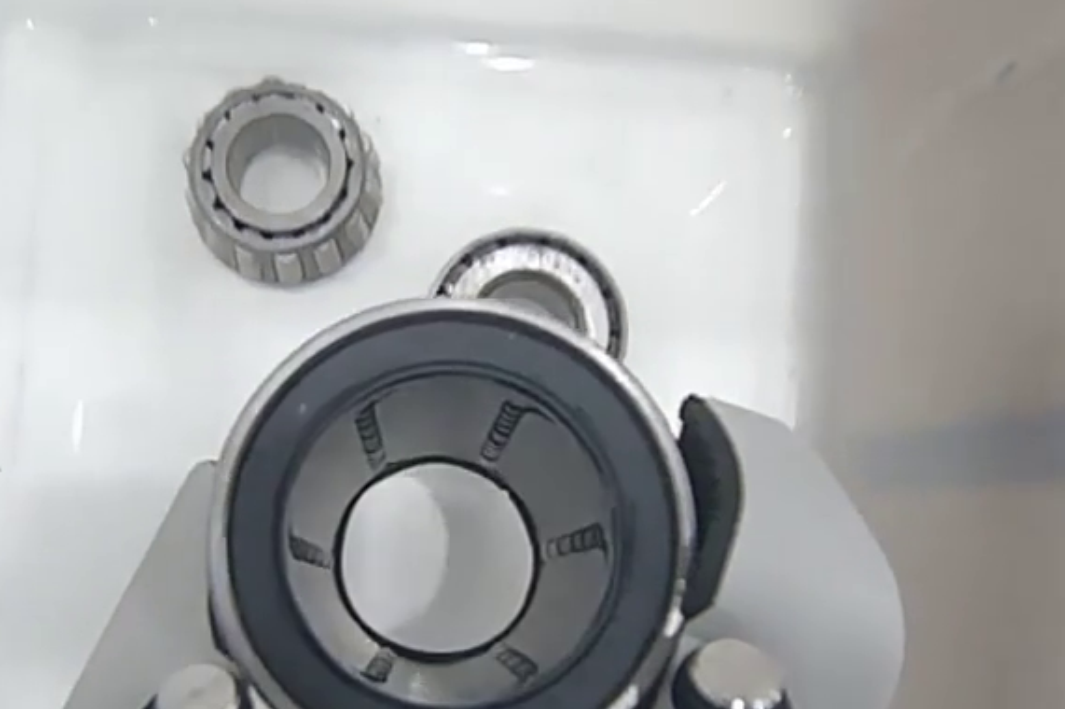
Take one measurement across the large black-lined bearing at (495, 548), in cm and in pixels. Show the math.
Actual span ≈ 5.0 cm
Edge pixels: (216, 510), (685, 575)
Apparent span = √((685 - 216)² + (575 - 510)²) = 473 px
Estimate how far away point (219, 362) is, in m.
0.18
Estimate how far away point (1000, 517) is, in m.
0.13
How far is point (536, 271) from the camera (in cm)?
16.6
